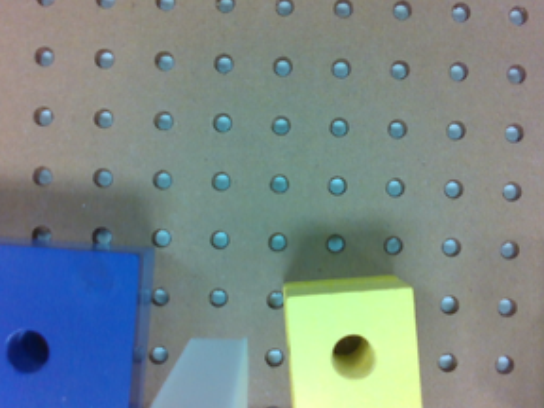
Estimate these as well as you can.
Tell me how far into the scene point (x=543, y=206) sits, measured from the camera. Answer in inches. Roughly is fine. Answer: I'd estimate 10 in.
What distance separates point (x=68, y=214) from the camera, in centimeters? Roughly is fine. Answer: About 25 cm.
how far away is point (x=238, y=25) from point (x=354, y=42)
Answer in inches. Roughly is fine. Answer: That's roughly 2 in.
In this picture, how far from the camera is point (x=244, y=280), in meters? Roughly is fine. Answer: Roughly 0.25 m.
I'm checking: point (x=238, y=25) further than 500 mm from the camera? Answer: no
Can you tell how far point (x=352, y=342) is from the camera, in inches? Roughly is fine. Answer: I'd estimate 10 in.
